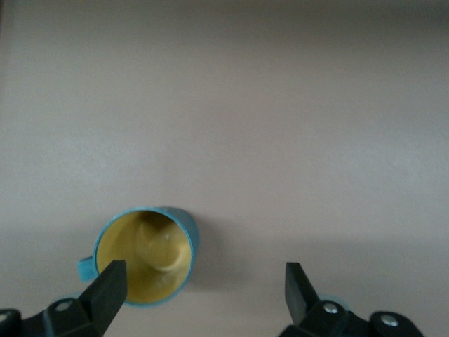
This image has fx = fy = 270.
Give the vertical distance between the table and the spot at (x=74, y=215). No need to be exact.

0 centimeters

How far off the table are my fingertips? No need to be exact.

15 centimeters

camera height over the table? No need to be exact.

32 centimeters

